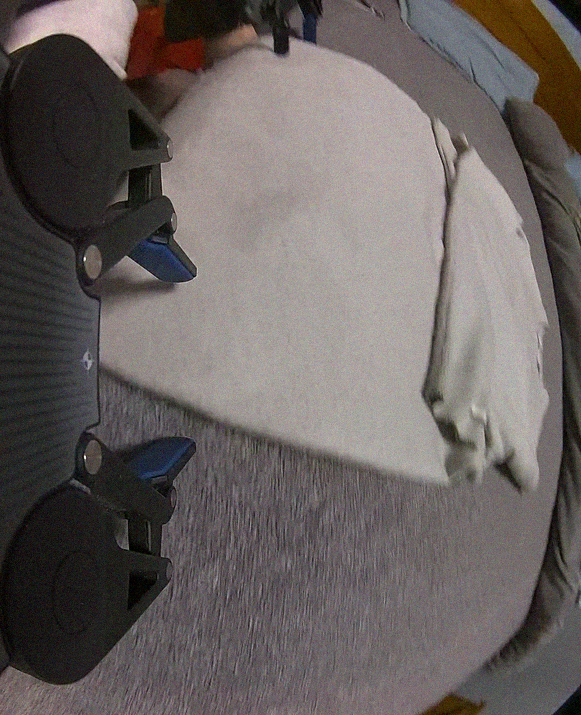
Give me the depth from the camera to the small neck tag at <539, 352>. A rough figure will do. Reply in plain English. Close to 424 millimeters.
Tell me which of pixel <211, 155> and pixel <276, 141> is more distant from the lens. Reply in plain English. Pixel <276, 141> is further.
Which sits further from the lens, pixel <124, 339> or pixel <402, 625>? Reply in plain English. Pixel <402, 625> is deeper.
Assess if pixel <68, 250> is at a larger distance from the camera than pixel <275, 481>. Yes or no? No.
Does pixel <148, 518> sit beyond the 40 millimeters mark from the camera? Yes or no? Yes.
